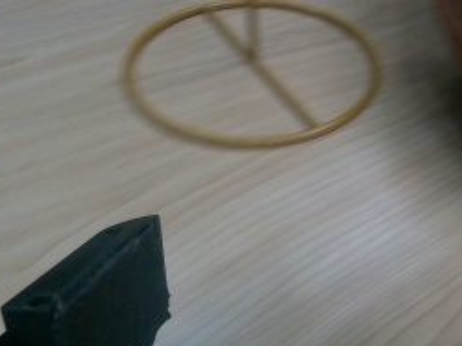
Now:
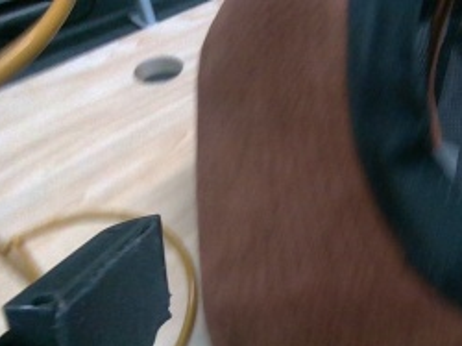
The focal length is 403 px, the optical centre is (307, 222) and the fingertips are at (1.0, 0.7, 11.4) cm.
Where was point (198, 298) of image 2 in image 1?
[381, 80]
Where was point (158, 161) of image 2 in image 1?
out of view
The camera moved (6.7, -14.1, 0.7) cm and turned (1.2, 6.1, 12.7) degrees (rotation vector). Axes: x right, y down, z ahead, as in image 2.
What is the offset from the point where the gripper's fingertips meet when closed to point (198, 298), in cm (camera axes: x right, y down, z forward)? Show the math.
Same point in image 1: (381, 80)
Lens distortion: small
Corrected for the turn = (381, 80) rotated by (-1.2, -6.1, -12.7) degrees = (306, 83)
Shift in y = 83 - 298 = -215 px
Pixels from centre = 83 - 222 = -139 px
Depth = (focal length * move down - pixels from centre * move ahead) / shift = (403 * (-14.1) - (-139) * 0.7) / (-215) = (-5682.3 - (-97.3)) / (-215) = -5585 / (-215) = 26.0 cm
Right of the camera = (x - centre x) * depth / focal length = (198 - 307) * 26.0 / 403 = -7.0 cm
Down from the camera = (y - centre y) * depth / focal length = (298 - 222) * 26.0 / 403 = 4.9 cm
Offset = (right, down, depth) - fingertips = (-7.0, 4.9, 26.0) - (1.0, 0.7, 11.4) = (-8.0, 4.2, 14.6) cm
Between the fingers? no
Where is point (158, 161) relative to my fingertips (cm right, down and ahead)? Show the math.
Same point in image 1: out of view, so can't triangulate
Depth by eye ~ 33.4 cm
Right of the camera = (x - centre x) * depth / focal length = (158 - 307) * 33.4 / 403 = -12.3 cm
Down from the camera = (y - centre y) * depth / focal length = (161 - 222) * 33.4 / 403 = -5.1 cm
Offset = (right, down, depth) - fingertips = (-12.3, -5.1, 33.4) - (1.0, 0.7, 11.4) = (-13.3, -5.8, 22.0) cm
Between the fingers? no
